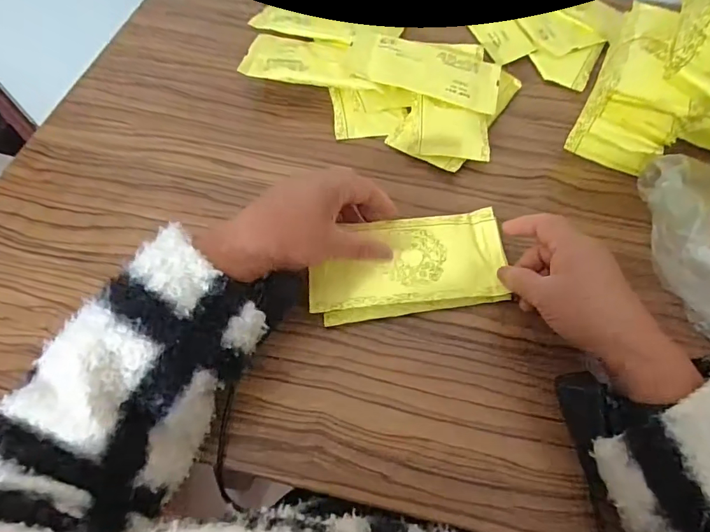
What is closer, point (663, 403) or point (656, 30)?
point (663, 403)

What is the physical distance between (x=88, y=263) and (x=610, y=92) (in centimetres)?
52.5

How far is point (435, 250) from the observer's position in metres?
0.388

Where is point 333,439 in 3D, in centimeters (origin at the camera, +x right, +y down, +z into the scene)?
(-1.5, 13.3, 33.7)

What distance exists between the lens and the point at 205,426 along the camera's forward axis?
32.7 centimetres

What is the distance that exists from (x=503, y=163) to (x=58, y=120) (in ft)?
1.609

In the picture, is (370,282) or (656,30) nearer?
(370,282)

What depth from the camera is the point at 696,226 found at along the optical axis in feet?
0.906

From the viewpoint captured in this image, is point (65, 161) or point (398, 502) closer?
point (398, 502)

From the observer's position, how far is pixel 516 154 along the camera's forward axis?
46.3 centimetres

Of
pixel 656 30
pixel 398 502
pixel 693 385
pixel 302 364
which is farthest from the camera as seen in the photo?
pixel 656 30

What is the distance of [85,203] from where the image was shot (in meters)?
0.456

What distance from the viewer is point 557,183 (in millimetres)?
432

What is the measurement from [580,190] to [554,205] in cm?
3.1

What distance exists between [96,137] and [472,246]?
0.418 metres

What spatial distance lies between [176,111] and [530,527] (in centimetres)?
53.1

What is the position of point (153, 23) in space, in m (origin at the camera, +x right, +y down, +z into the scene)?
(-0.260, -0.317, 0.588)

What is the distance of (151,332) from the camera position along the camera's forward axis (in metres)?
0.274

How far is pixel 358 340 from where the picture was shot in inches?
14.81

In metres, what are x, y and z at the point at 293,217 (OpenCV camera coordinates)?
(-0.043, -0.034, 0.315)

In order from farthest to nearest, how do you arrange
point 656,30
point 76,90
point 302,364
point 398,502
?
point 76,90
point 656,30
point 302,364
point 398,502

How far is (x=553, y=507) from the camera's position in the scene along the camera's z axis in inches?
11.95
